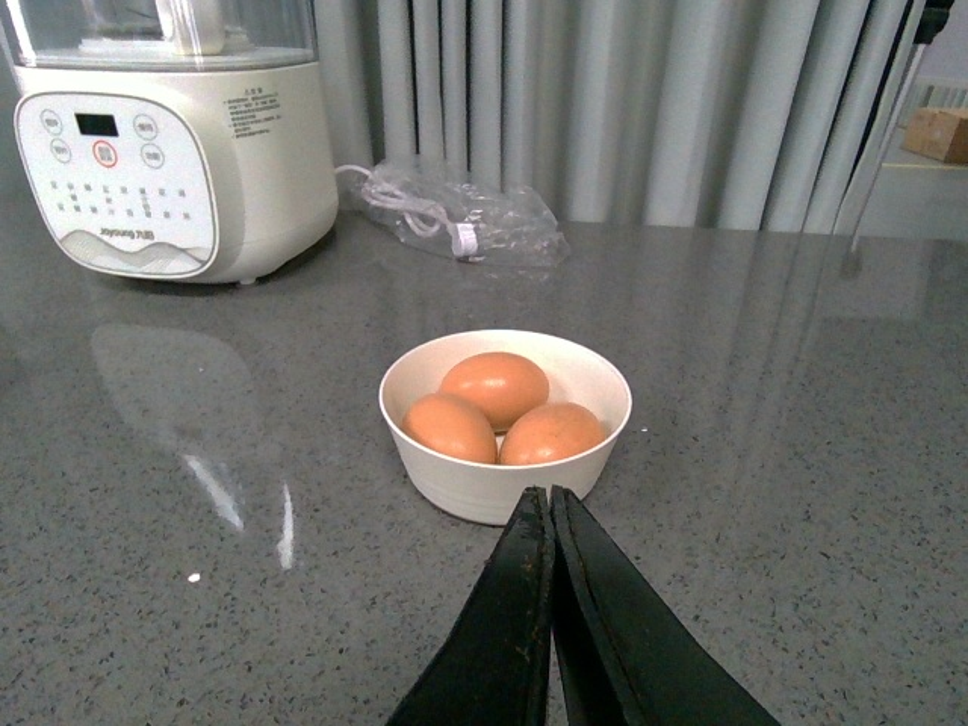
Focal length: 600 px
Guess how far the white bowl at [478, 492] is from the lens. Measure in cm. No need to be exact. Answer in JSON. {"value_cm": 25}
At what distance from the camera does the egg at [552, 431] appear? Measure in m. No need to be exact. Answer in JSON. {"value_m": 0.26}
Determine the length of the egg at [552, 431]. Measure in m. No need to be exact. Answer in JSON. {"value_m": 0.05}
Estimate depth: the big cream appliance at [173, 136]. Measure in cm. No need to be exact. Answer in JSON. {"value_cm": 41}
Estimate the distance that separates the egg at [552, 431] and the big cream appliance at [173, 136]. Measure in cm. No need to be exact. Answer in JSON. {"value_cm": 34}
